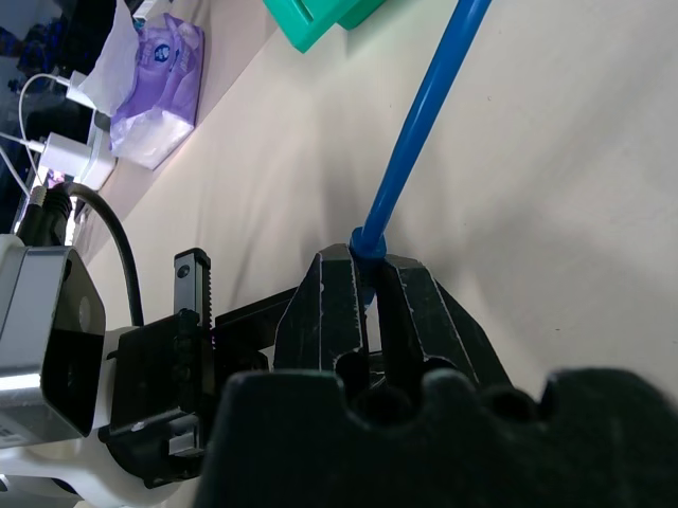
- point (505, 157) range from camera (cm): 13.2
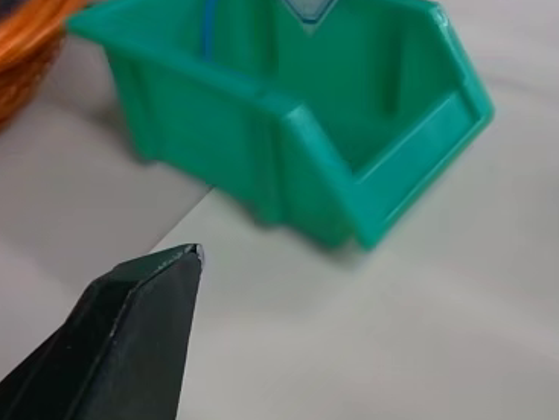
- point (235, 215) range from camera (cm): 29.3
